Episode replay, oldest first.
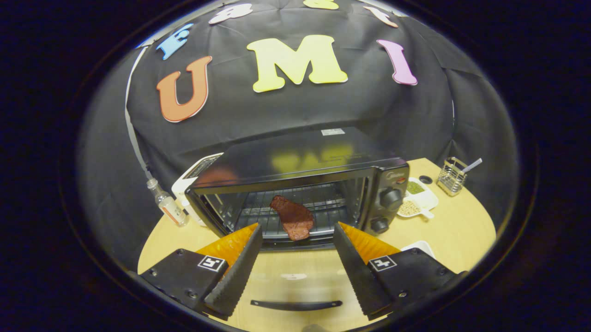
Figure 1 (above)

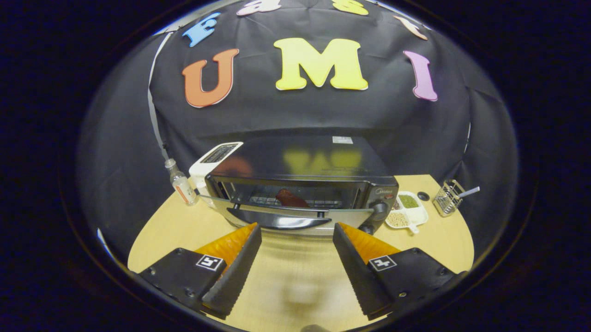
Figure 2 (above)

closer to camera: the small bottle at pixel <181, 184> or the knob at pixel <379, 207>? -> knob
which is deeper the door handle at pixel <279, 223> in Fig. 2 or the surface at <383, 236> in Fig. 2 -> surface at <383, 236> in Fig. 2
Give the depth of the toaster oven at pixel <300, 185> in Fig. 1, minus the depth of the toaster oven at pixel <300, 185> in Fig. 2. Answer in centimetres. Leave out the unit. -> -4.0
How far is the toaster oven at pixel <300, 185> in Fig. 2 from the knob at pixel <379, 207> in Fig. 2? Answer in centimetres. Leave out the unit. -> 13.1
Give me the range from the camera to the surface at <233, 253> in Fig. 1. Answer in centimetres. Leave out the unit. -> 8.3
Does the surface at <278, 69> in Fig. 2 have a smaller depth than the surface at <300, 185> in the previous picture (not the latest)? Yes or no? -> no
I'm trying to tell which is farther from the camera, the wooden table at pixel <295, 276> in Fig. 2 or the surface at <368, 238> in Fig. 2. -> wooden table at pixel <295, 276> in Fig. 2
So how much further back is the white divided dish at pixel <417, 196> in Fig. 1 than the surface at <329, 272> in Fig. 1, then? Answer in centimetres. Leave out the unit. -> 10.4
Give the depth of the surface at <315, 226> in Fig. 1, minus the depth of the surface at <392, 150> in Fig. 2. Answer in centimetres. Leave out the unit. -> -31.4
